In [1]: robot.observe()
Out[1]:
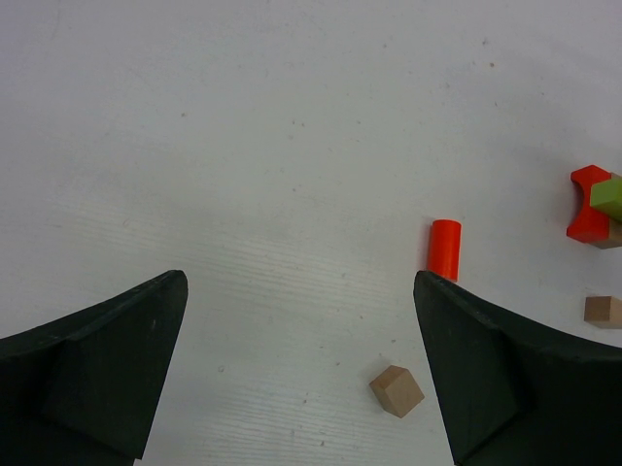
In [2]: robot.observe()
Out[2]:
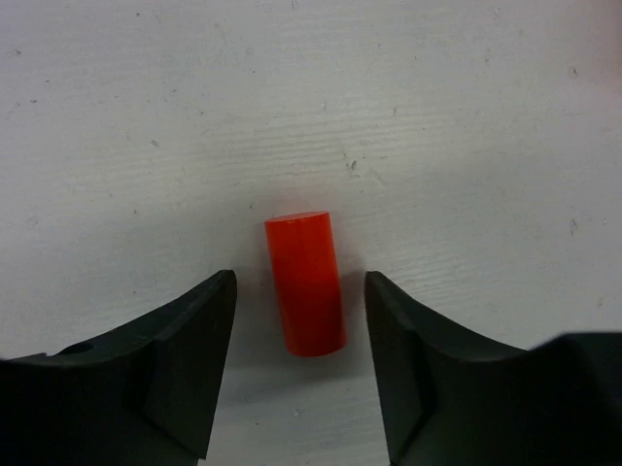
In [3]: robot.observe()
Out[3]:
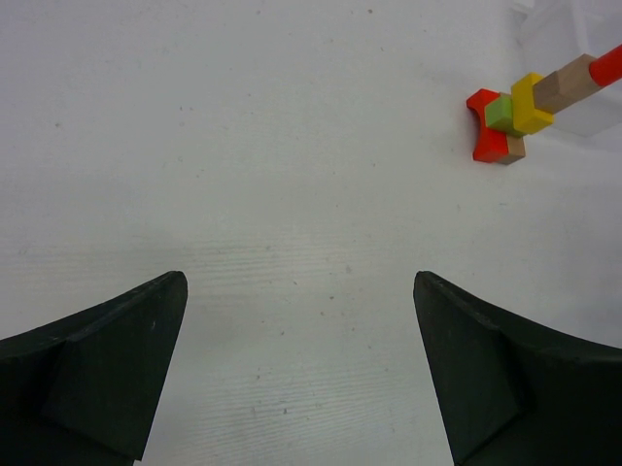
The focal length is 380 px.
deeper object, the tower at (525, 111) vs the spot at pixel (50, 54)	The tower at (525, 111).
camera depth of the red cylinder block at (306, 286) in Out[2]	14 cm.
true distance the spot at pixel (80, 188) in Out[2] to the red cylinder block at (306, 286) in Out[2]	10 cm.
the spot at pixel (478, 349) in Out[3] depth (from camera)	9 cm.
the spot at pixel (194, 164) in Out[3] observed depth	30 cm.
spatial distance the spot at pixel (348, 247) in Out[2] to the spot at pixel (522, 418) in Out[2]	12 cm.
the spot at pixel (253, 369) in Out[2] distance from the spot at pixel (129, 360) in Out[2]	10 cm.
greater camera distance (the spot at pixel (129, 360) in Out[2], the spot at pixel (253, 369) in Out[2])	The spot at pixel (253, 369) in Out[2].
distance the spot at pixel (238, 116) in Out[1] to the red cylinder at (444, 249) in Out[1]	20 cm.
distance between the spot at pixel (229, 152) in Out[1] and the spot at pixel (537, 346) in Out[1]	26 cm.
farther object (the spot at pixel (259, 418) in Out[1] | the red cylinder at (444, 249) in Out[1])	The red cylinder at (444, 249) in Out[1].
